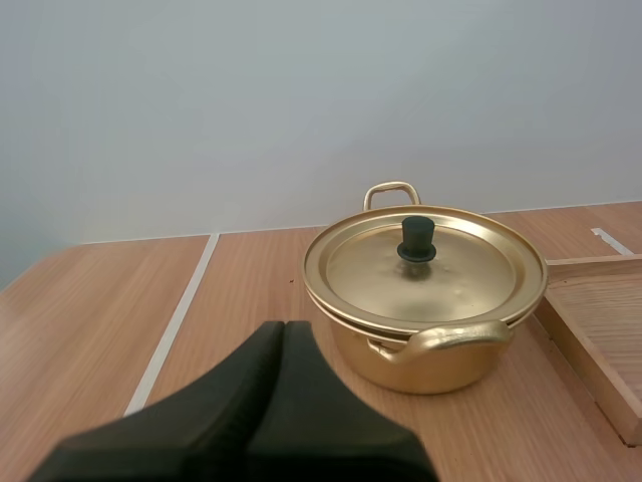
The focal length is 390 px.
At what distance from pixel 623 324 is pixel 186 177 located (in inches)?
17.82

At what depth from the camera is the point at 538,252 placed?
10.77 inches

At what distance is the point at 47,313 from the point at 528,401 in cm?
43.0

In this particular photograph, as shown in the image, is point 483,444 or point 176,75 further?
point 176,75

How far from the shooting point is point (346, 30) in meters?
0.389

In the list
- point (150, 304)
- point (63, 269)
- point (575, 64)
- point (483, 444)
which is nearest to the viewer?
point (483, 444)

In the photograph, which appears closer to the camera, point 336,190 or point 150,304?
point 150,304

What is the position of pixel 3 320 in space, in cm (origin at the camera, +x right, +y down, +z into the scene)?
(-31.7, 7.9, 37.7)

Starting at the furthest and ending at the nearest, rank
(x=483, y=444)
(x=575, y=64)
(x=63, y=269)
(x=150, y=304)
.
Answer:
(x=63, y=269) → (x=575, y=64) → (x=150, y=304) → (x=483, y=444)

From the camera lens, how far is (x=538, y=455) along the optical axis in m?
0.225

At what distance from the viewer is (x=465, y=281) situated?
0.841ft

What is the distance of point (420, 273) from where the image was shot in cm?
26.3

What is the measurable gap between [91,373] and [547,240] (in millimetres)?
458

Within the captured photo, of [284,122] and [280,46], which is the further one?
[284,122]

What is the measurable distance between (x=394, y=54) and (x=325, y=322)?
0.280m

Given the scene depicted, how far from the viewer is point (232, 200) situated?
48.1 cm

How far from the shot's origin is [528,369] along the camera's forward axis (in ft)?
0.915

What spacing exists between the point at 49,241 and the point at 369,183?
0.422m

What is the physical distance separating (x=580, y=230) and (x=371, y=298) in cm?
32.4

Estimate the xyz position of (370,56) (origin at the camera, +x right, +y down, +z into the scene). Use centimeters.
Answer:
(4.4, -19.0, 40.2)

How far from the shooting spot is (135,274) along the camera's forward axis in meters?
0.433

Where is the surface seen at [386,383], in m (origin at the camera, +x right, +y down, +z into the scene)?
(0.040, 0.097, 0.265)

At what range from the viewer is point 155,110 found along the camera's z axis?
1.394ft
